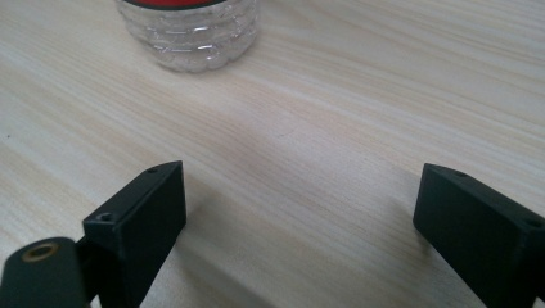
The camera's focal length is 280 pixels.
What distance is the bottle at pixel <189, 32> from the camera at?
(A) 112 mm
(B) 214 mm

A

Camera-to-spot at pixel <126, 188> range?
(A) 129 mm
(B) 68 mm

B

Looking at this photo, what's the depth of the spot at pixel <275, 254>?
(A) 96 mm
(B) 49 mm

A

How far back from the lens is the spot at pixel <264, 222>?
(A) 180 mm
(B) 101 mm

B

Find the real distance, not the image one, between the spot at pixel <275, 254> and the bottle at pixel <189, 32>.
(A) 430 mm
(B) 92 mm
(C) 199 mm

B

